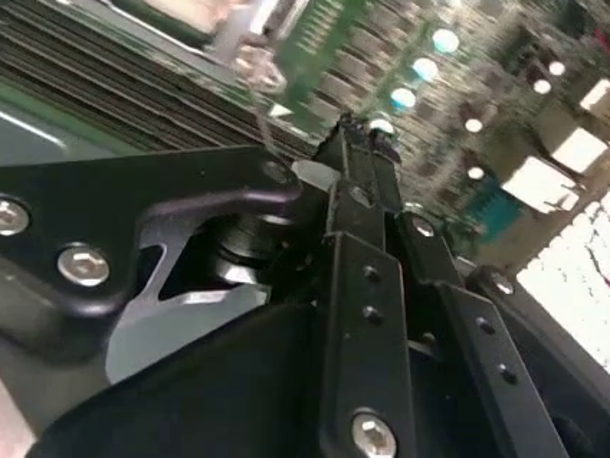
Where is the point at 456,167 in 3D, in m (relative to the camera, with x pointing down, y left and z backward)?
(-0.026, -0.064, -0.238)

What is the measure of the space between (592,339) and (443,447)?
12.7cm

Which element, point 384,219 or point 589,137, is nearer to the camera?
point 384,219

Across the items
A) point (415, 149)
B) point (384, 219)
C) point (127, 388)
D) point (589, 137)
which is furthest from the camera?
point (415, 149)

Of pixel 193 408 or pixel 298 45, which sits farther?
pixel 298 45

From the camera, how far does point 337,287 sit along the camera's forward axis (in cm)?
8.6

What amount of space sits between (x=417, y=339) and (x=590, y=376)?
0.03 metres

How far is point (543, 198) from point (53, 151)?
0.627ft

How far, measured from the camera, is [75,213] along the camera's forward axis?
7.7 centimetres

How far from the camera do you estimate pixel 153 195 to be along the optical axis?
0.289 ft

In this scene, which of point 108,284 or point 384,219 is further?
point 384,219

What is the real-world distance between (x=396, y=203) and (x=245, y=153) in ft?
0.13

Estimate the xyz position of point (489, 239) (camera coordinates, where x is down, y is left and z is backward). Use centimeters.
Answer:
(0.5, -8.0, -24.6)

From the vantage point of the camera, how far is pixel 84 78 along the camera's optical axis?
0.720 feet

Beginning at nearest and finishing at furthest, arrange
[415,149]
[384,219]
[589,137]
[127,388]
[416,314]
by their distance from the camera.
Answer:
[127,388] → [416,314] → [384,219] → [589,137] → [415,149]

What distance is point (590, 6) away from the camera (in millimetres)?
194

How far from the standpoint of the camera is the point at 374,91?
21.8 cm

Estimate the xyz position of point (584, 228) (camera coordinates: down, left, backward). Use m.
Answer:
(0.000, -0.100, -0.201)

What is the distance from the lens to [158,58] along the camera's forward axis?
0.21 meters

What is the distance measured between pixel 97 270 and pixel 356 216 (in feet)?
0.18

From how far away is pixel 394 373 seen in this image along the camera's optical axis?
0.07m

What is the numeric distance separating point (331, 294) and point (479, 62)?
0.16 meters

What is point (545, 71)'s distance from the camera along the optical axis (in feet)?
0.66
